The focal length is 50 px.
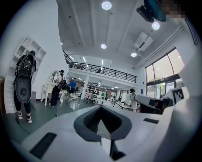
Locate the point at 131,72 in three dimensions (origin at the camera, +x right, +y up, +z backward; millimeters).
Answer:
(3884, 1183, -5305)

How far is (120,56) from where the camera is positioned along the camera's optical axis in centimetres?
528.9

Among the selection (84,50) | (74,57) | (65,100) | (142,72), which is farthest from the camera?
(74,57)

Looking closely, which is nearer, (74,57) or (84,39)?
(84,39)

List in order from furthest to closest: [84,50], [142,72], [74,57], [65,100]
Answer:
[74,57] → [84,50] → [142,72] → [65,100]

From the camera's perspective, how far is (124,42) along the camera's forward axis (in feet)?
12.351

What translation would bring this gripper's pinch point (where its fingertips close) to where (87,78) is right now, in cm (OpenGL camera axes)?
(-127.3, 33.5, -460.3)

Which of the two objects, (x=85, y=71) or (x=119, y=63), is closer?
(x=85, y=71)

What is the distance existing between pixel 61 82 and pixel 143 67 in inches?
273.67

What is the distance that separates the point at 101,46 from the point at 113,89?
5.905 metres

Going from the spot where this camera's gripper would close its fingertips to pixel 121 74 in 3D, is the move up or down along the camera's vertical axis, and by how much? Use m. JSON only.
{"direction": "up", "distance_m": 0.910}

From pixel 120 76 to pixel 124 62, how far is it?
1.808 m

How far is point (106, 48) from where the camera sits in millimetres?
5185

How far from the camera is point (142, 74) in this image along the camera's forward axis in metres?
4.051

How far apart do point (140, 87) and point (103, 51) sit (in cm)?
586.7

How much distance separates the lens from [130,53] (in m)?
4.552

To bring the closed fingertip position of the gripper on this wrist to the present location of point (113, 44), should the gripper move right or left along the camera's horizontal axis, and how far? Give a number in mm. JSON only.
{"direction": "right", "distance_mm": 1457}

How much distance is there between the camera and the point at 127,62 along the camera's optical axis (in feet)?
17.107

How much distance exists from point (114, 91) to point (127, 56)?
5.300 m

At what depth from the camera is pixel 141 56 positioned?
3.631 meters

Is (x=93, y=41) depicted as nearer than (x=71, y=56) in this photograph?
Yes

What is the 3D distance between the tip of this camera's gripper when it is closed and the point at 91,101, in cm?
445.1

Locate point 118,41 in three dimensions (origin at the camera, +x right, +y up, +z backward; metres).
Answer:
(1.862, 4.202, -3.857)

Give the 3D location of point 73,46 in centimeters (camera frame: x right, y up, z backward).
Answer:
(-392.2, 524.3, -549.2)

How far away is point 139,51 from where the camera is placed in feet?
12.129

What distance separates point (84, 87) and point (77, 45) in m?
6.060
